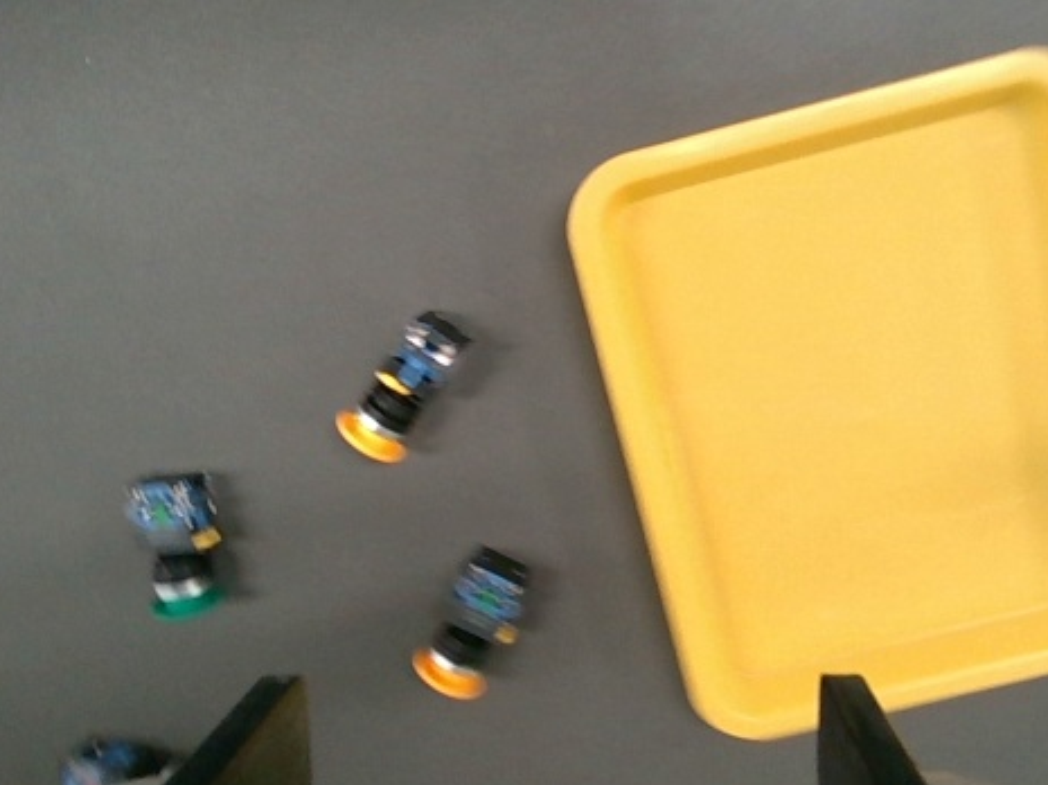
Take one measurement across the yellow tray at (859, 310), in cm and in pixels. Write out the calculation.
Real size: about 33.5 cm
Edges: (819, 105), (966, 691)
Size in the image = sqrt((966 - 819)^2 + (691 - 105)^2) = 604 px
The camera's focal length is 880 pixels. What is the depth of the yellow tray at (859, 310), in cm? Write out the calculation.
Depth = focal length * real size / size in the image = 880 * 33.5 / 604 = 48.8 cm
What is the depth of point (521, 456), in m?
0.494
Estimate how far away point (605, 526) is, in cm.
50.3
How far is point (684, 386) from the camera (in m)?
0.481
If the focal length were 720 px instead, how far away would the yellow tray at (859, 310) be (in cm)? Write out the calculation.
Depth = focal length * real size / size in the image = 720 * 33.5 / 604 = 39.9 cm
